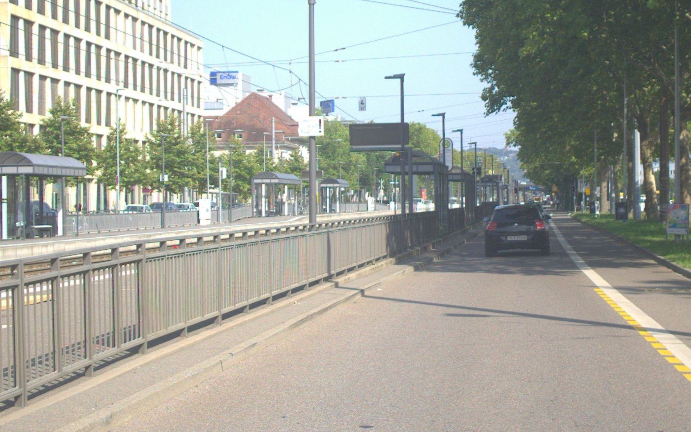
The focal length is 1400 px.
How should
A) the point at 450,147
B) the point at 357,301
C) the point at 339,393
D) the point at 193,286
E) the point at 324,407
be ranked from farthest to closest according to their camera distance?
the point at 450,147 → the point at 357,301 → the point at 193,286 → the point at 339,393 → the point at 324,407

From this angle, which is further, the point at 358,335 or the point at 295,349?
the point at 358,335

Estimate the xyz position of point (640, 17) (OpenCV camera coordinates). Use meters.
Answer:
(7.99, -5.34, 38.12)

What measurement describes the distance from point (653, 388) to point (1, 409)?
579cm

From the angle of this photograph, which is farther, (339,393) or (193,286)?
(193,286)

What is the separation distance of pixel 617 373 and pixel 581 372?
0.41 m

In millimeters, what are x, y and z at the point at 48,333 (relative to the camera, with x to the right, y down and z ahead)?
(-1998, 781, 9440)

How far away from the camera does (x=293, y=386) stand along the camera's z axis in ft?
38.1

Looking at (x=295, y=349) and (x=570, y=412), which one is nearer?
(x=570, y=412)

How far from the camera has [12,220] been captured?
4840 cm

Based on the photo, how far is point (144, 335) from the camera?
11.7 m

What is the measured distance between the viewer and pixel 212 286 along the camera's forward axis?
550 inches

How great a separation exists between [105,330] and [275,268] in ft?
21.7

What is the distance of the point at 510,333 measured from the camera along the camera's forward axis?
655 inches

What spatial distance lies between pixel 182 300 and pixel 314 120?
960 centimetres

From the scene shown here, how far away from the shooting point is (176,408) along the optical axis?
402 inches

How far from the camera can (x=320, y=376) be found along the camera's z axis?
12.2m

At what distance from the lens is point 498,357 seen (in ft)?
46.3

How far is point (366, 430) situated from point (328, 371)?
317cm

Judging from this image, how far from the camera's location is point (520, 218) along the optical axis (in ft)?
124

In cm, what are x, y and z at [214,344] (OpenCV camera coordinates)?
(-126, 122, 1349)

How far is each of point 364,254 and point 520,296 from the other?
3730 mm

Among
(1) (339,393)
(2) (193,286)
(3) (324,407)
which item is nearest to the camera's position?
(3) (324,407)
